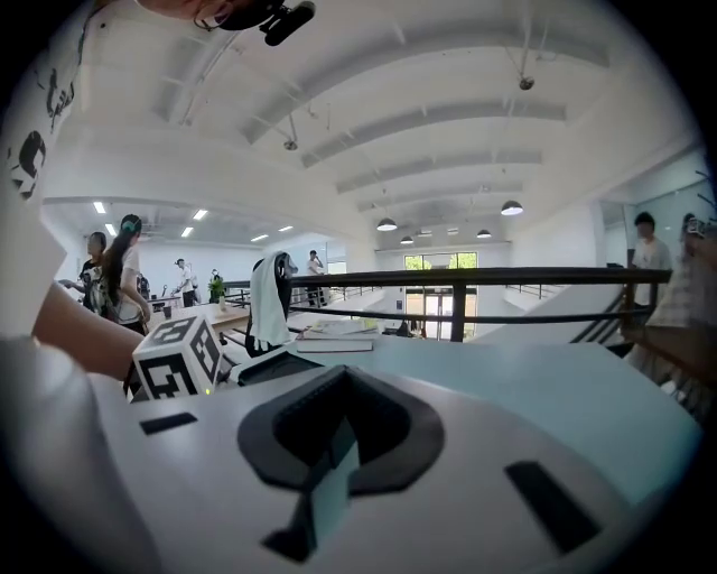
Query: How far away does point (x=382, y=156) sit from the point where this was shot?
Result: 11.4 ft
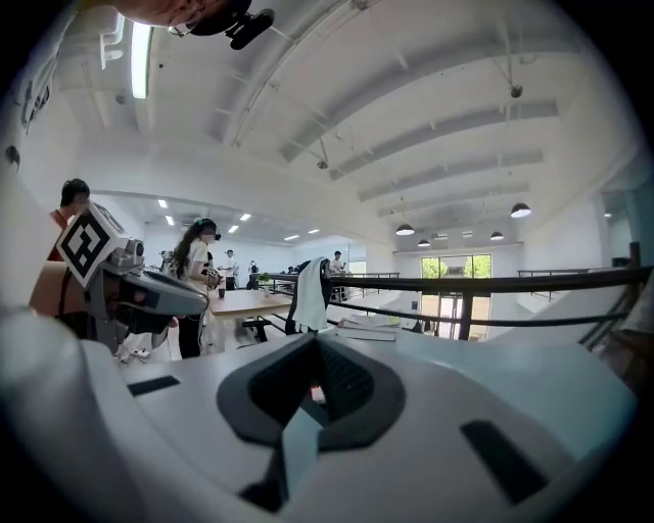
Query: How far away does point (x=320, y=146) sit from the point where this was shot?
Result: 9.3 ft
